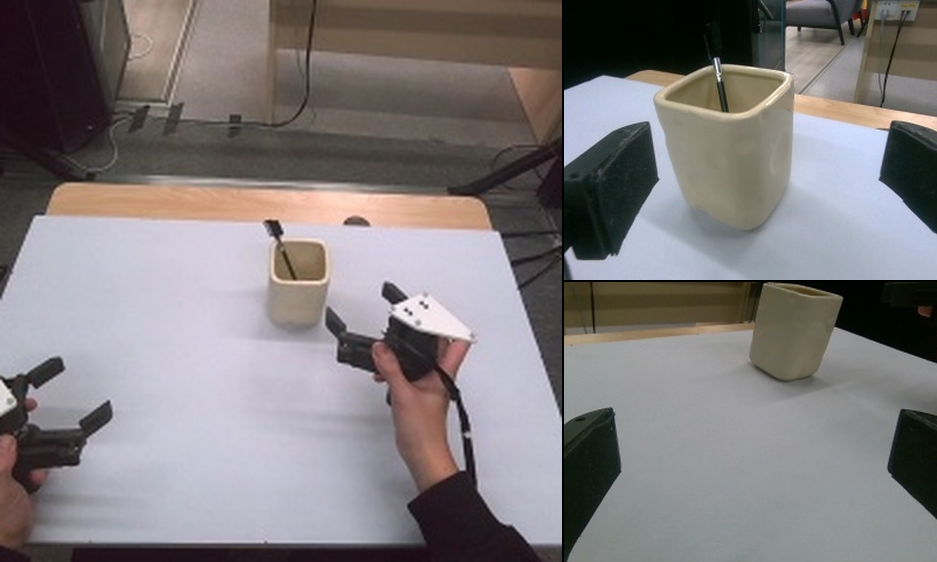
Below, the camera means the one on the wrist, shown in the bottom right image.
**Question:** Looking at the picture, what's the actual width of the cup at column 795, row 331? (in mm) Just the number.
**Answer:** 98

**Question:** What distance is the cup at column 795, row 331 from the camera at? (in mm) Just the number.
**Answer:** 317

